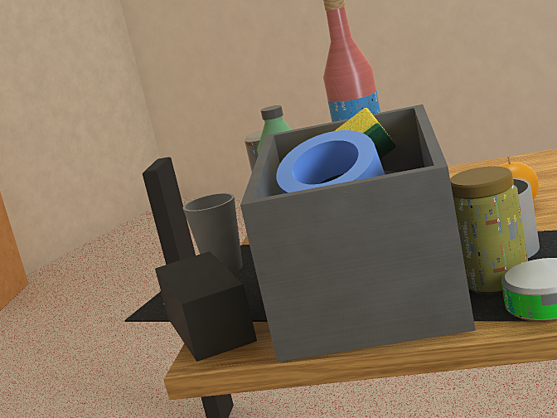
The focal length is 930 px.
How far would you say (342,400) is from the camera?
2.61 m

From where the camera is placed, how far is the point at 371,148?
1.01 m

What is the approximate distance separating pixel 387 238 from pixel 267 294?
5.19 inches

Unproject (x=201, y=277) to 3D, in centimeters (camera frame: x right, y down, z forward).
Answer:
(-8.5, 7.6, 103.6)

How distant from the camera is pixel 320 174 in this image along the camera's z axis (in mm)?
1074

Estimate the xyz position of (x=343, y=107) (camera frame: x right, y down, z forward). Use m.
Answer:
(0.098, -0.153, 1.412)

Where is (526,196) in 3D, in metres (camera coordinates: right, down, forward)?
(0.279, -0.013, 1.058)

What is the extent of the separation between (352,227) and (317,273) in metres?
0.06

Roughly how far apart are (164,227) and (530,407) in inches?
40.77

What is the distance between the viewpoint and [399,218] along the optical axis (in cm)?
89.6

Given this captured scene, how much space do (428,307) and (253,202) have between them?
201mm

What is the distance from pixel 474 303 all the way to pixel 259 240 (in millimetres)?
246

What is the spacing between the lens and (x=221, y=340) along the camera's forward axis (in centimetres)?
99.4

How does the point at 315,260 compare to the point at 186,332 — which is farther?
the point at 186,332

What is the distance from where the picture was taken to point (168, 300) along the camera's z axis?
1066 mm

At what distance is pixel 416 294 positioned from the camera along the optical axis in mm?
918

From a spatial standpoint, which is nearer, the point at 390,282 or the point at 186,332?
the point at 390,282

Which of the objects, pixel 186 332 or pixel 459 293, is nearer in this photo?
pixel 459 293

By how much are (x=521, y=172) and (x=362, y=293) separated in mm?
395

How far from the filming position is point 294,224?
2.968 ft

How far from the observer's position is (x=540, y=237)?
1.12 metres
